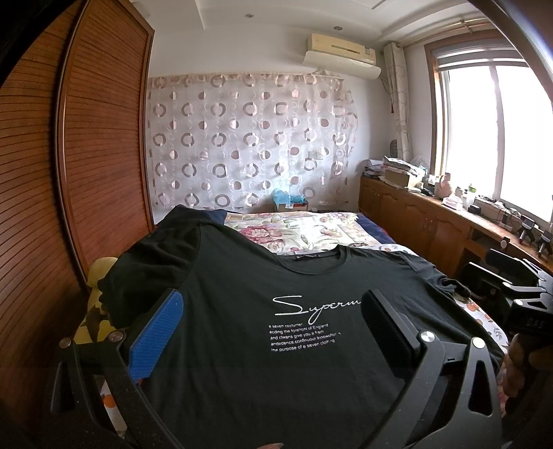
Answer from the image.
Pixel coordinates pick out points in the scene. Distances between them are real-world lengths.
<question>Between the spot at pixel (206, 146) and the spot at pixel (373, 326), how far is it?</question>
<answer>199 centimetres.</answer>
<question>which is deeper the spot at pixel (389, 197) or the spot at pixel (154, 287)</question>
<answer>The spot at pixel (389, 197).</answer>
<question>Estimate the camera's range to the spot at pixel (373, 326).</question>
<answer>9 centimetres.</answer>
